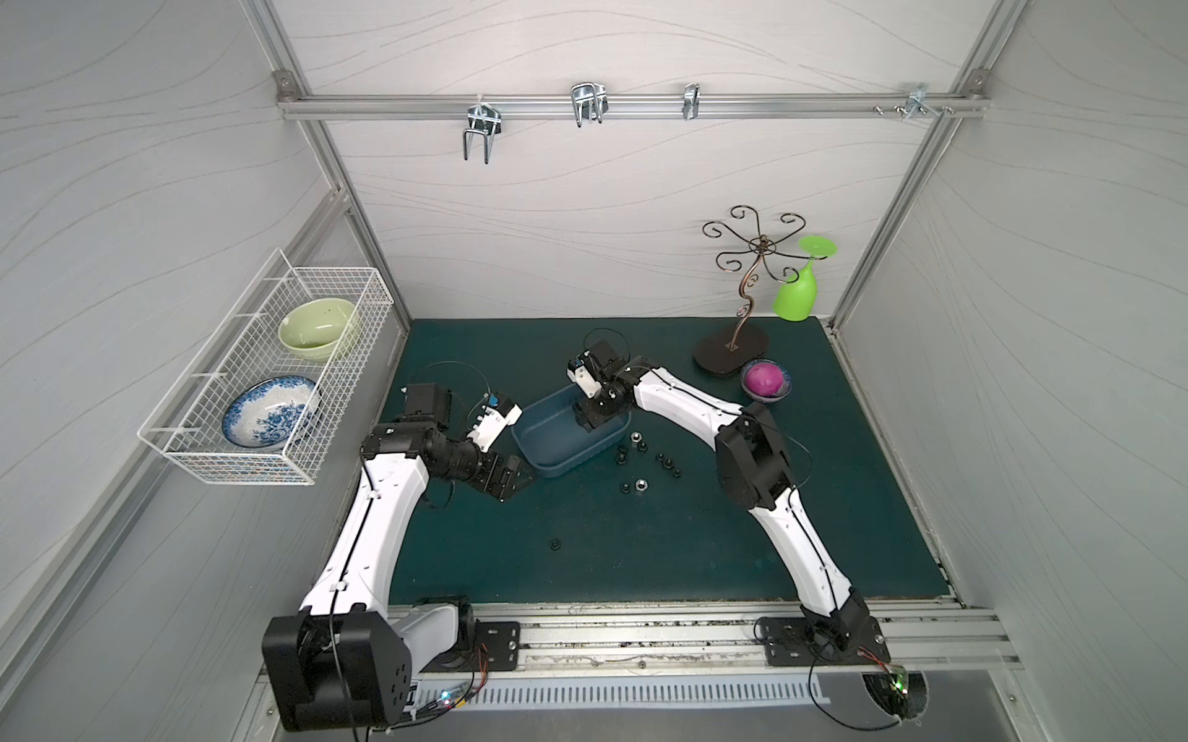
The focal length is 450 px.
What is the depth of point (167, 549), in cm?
57.7
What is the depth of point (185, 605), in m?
0.598
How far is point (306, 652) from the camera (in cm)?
41.9
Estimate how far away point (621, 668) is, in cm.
73.8
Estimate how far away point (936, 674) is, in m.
0.747
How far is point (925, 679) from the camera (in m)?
0.723
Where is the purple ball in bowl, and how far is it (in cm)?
(766, 381), 102.1 cm
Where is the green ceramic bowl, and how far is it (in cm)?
(312, 330), 73.2 cm
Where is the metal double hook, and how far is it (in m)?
(484, 119), 0.798 m
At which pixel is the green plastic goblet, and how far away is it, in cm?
(794, 300), 96.7 cm
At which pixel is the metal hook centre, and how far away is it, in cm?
(590, 106), 76.7 cm
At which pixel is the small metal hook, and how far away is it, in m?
(690, 106), 0.790 m
